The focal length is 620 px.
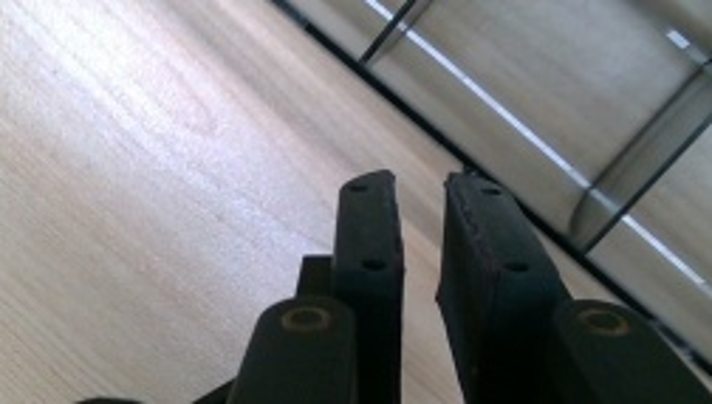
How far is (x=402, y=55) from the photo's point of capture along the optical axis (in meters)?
0.146

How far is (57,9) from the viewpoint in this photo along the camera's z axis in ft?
0.498

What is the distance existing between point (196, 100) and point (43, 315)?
7.3 centimetres

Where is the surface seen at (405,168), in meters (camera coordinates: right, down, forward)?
(0.012, -0.008, 0.151)

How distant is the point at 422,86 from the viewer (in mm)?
147

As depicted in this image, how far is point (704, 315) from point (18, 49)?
7.23 inches

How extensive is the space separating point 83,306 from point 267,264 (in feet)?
0.170

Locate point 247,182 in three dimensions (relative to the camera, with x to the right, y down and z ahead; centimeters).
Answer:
(-2.7, -0.5, 15.5)

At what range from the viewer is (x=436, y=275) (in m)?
0.155

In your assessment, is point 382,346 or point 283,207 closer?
point 382,346

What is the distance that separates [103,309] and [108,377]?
0.019 m

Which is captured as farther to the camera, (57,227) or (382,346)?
(57,227)

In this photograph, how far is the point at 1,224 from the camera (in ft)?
0.537

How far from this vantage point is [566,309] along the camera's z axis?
0.073 metres

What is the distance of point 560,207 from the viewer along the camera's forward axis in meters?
0.149

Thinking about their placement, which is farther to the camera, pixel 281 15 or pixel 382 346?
pixel 281 15

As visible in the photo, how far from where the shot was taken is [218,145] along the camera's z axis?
0.154 metres

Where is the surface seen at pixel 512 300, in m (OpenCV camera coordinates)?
(0.019, 0.012, 0.075)

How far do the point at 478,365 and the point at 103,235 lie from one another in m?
0.117

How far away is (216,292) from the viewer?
16.1cm

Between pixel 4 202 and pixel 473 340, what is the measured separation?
0.136 meters
